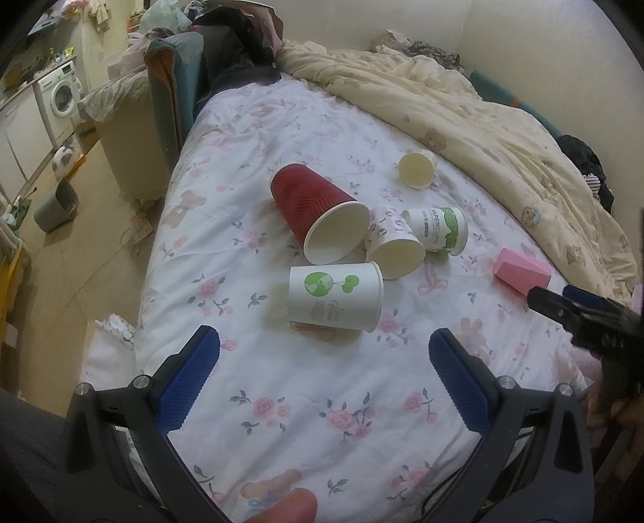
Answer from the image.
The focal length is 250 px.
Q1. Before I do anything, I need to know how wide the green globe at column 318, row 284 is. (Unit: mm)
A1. Approx. 24 millimeters.

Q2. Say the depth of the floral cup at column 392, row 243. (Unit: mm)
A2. Approx. 257 millimeters.

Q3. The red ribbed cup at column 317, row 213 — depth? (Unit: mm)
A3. Approx. 241 millimeters.

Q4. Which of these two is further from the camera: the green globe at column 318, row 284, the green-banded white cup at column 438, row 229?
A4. The green-banded white cup.

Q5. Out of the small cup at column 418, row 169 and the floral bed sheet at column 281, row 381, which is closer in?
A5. The floral bed sheet.

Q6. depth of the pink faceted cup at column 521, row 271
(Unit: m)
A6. Approx. 0.300 meters.

